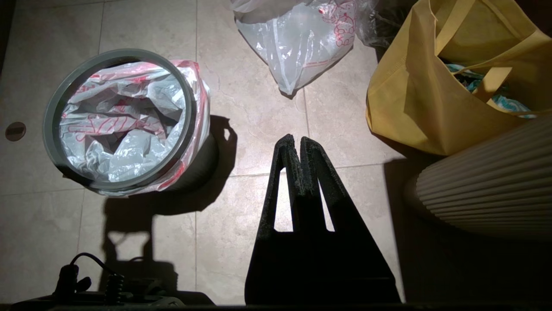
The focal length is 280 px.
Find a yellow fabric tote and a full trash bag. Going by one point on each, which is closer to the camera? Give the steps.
Yellow fabric tote: at (414, 95), depth ~ 55.6 cm
Full trash bag: at (297, 39), depth ~ 68.0 cm
Compare the depths: 55.6 < 68.0
Closer: yellow fabric tote
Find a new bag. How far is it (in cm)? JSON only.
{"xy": [125, 125], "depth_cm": 51.8}
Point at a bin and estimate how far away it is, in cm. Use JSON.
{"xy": [58, 92], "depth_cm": 49.0}
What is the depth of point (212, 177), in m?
0.707
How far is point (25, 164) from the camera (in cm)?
74.3
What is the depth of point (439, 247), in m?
0.629
